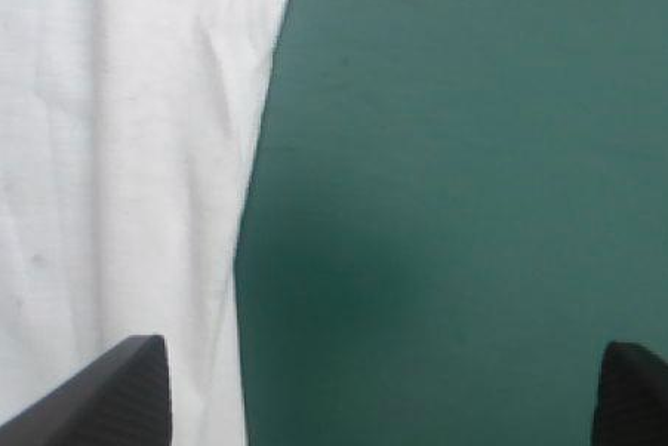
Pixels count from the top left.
Distance from the jaw tips to the T-shirt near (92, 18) along the approach axis? Use a full sentence.
=> The forward offset of the T-shirt from the gripper's fingertips along the gripper's axis is 15.0 cm.
Up or down, going by the wrist camera, to point the end effector at the T-shirt? Use a full sentence.
=> To point right at the T-shirt, the image-frame shift for the gripper is up.
gripper to the T-shirt: go left or go right? Use a full sentence.
=> From the hand's current position, the T-shirt is to the left.
